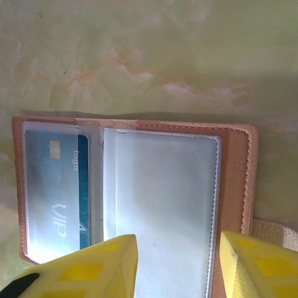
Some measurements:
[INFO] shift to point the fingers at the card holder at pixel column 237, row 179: Right: 2.7 cm and up: 1.4 cm.
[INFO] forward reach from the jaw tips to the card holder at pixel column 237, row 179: 2.5 cm.
